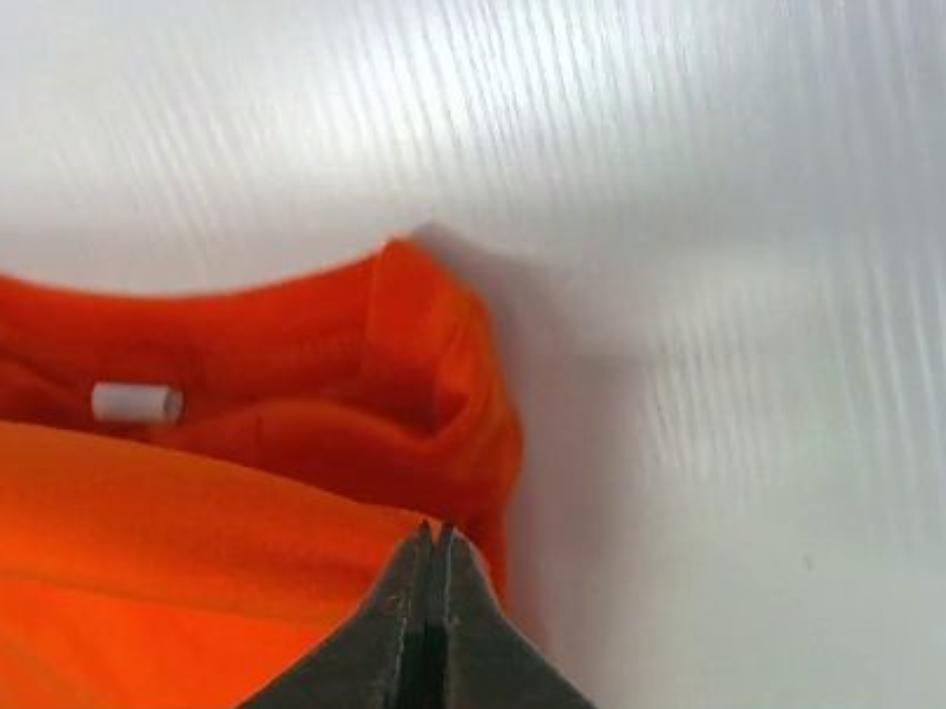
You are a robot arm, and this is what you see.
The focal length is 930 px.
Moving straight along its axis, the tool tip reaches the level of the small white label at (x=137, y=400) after 3.6 inches.
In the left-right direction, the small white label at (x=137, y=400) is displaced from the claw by 3.5 inches left.
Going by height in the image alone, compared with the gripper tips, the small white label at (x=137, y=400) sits higher.
